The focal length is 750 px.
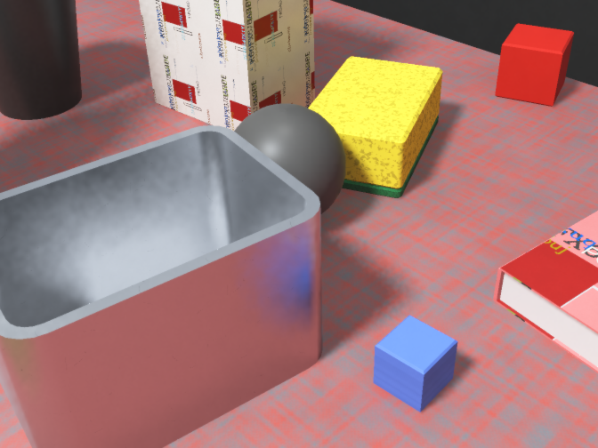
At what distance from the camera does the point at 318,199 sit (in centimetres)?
29.9

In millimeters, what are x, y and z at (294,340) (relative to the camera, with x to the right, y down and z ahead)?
(-2, 50, 319)

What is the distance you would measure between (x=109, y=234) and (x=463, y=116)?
27.8 cm

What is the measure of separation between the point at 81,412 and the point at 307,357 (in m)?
0.103

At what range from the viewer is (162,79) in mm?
529

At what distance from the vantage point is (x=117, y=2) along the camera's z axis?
72.2 centimetres

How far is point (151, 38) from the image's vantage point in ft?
1.687

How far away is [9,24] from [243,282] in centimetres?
29.9

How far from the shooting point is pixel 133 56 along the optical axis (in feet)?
2.026

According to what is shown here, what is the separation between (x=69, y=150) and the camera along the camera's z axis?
49.7cm

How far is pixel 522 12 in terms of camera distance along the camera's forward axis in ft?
3.030

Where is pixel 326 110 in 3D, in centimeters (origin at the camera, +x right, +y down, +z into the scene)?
(1.6, -6.8, 44.7)

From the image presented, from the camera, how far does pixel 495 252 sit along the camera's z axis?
15.66 inches

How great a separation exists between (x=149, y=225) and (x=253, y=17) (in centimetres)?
16.6

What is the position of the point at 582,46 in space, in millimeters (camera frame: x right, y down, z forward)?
(335, -210, 885)

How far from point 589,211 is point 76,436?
301 mm

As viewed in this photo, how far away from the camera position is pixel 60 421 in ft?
0.870
